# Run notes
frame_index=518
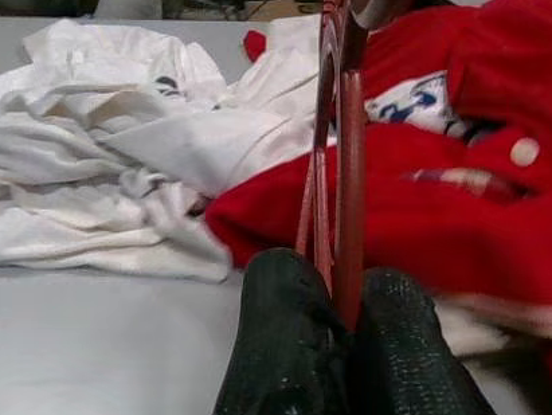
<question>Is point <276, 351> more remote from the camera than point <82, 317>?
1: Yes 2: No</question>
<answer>2</answer>
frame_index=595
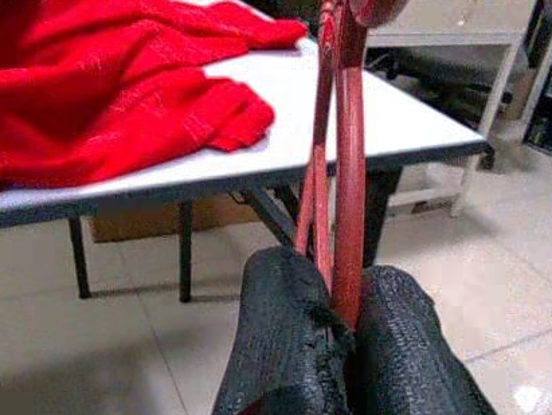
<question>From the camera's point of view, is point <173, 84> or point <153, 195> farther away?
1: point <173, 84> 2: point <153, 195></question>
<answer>1</answer>
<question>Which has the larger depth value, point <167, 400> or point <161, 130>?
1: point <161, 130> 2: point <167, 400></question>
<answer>2</answer>
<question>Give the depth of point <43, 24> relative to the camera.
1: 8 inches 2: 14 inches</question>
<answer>2</answer>
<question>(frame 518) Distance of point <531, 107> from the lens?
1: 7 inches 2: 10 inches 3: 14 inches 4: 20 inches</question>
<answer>2</answer>
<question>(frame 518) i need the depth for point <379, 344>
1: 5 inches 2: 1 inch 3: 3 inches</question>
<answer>3</answer>
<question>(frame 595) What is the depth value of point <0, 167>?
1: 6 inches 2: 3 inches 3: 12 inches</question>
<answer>3</answer>
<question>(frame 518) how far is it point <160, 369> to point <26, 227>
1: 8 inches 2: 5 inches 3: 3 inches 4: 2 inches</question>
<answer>2</answer>
